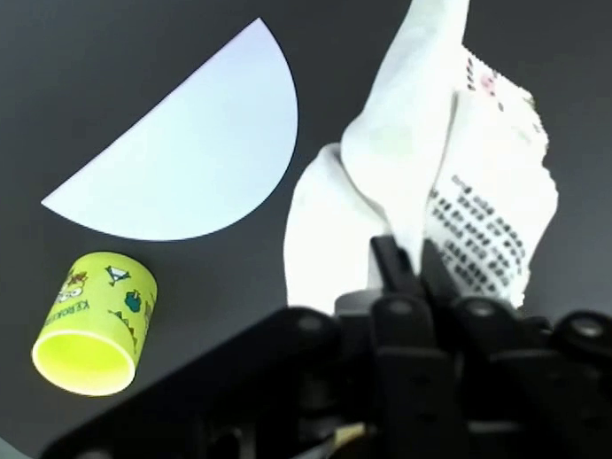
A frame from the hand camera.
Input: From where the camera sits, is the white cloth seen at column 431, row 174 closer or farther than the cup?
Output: closer
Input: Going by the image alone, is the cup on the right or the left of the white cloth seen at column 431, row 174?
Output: left
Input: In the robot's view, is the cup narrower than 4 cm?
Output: nope
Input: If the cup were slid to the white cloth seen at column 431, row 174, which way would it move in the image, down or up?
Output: up
